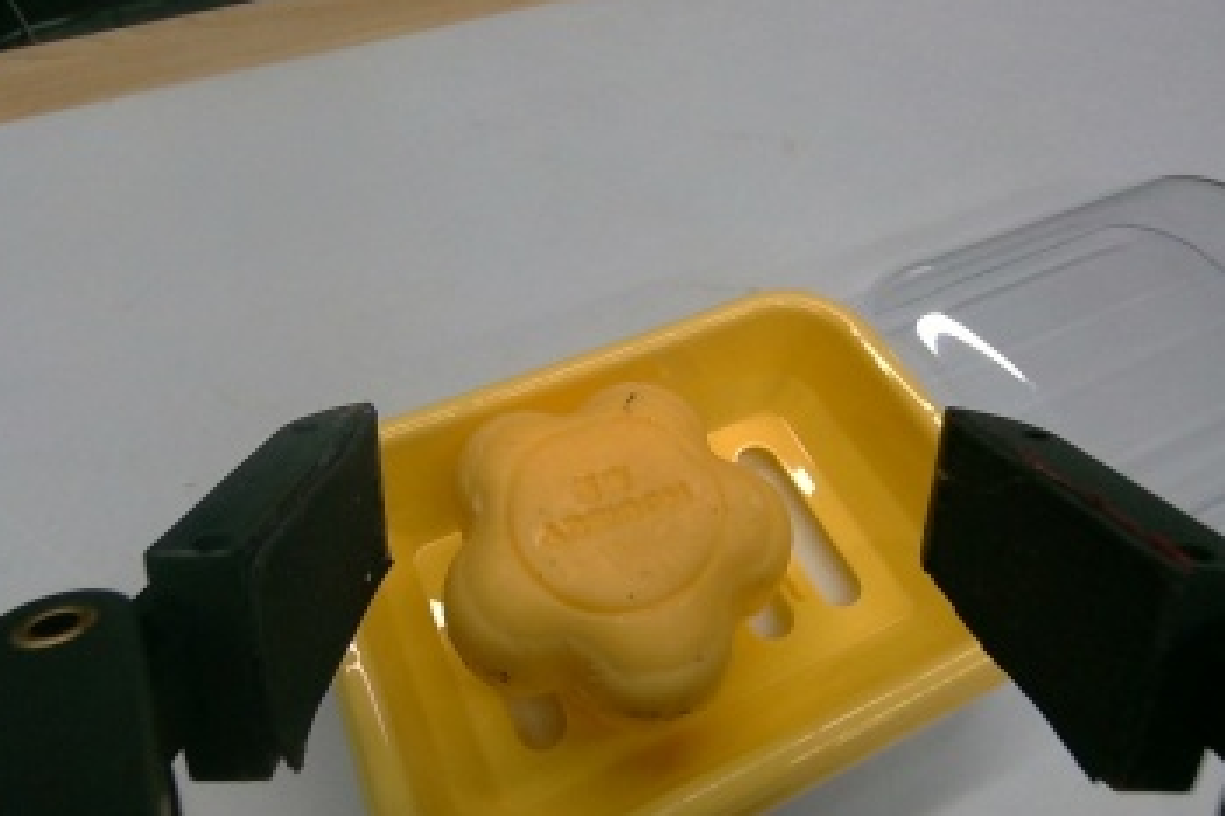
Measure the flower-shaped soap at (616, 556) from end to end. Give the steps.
Actual size ≈ 6.2 cm
Opposite edges: (447, 593), (789, 519)
Size in the image = √((789 - 447)² + (593 - 519)²) = 350 px
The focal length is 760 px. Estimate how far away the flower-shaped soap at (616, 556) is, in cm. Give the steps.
Depth = focal length · actual size / size in the image = 760 · 6.2 / 350 = 13.5 cm
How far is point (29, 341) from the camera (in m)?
0.212
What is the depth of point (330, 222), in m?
0.240
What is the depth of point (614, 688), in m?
0.122
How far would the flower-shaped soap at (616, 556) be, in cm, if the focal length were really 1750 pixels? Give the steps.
Depth = focal length · actual size / size in the image = 1750 · 6.2 / 350 = 31.0 cm
